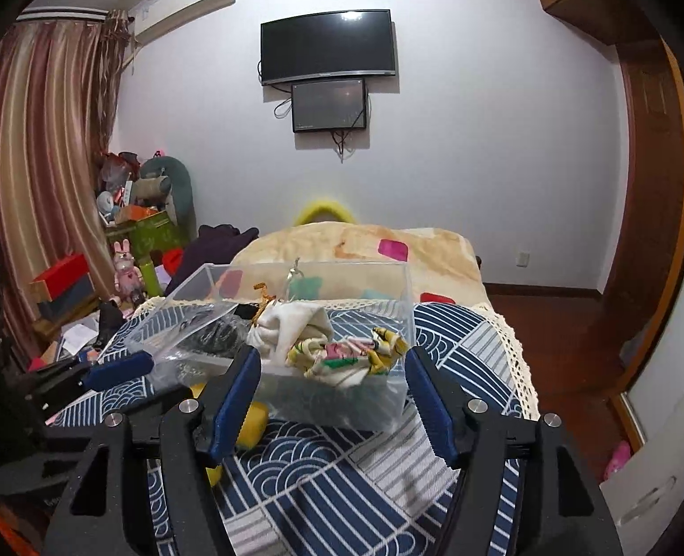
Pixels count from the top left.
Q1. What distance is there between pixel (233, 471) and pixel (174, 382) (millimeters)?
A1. 104 mm

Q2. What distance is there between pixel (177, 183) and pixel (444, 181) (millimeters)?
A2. 1612 mm

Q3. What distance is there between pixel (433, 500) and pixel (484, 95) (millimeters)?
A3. 1700 mm

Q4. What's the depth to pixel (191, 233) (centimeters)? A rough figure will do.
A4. 167 cm

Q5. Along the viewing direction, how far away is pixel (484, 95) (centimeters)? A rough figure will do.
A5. 113 cm

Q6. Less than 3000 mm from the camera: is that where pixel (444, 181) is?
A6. yes

